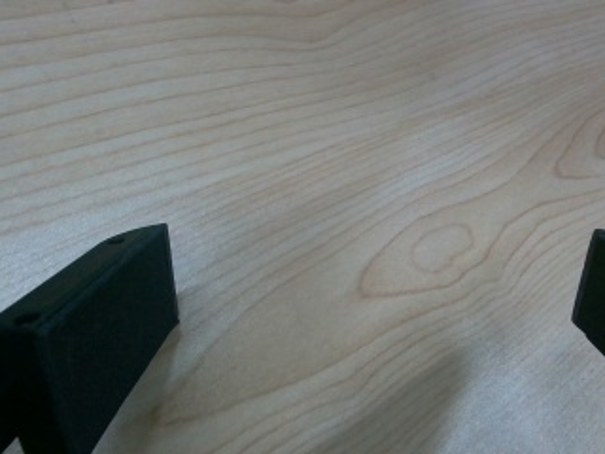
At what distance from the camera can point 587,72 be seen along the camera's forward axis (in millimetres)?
187

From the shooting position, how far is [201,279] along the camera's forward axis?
0.351ft

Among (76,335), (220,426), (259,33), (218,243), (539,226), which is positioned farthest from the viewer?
(259,33)

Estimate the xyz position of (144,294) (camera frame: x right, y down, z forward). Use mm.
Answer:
(-29, 12, 77)

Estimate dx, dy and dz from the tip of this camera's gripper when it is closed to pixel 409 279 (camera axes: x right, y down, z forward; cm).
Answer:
(1.2, 0.7, 0.4)

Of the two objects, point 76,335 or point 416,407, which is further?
point 416,407

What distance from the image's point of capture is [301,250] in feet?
0.38

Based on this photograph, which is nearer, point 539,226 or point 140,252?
point 140,252

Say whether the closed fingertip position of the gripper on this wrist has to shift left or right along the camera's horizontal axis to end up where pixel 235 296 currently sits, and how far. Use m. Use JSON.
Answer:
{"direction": "left", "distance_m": 0.036}

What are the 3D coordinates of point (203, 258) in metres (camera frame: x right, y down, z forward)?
(-0.026, 0.008, 0.110)

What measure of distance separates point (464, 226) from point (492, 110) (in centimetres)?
6.1

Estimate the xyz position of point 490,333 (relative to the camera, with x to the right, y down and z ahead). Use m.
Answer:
(0.053, 0.030, 0.112)

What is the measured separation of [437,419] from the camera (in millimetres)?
99

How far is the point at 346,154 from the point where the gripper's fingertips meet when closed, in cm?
3.9

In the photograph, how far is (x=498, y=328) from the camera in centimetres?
11.3

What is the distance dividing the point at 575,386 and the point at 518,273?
0.115 feet

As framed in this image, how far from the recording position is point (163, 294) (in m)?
0.08

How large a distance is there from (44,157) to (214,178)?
0.146ft

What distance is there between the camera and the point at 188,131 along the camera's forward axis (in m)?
0.13

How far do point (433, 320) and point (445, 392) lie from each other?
0.74 inches

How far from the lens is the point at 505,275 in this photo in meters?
0.12

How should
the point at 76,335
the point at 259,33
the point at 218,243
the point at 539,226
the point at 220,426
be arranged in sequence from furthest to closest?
the point at 259,33
the point at 539,226
the point at 218,243
the point at 220,426
the point at 76,335

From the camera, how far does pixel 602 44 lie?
20.4 centimetres

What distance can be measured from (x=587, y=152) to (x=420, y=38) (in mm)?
85

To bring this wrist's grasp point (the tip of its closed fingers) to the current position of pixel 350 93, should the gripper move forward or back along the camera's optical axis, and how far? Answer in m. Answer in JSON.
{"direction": "forward", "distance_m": 0.038}

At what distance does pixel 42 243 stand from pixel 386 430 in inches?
3.73

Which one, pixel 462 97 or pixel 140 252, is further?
pixel 462 97
